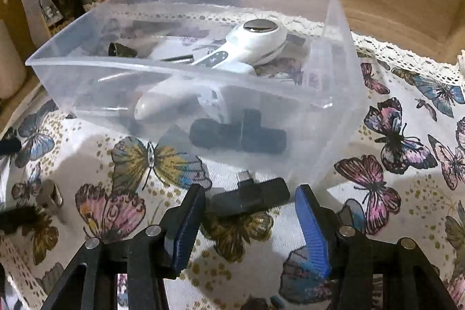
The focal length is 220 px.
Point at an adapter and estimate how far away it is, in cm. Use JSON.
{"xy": [251, 196], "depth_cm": 11.7}
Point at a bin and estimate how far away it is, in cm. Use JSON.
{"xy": [338, 102], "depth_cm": 6.7}
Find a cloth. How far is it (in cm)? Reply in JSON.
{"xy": [411, 196], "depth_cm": 11.8}
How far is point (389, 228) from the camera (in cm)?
10.6
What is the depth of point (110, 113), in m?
0.13
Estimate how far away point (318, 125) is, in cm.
7.9
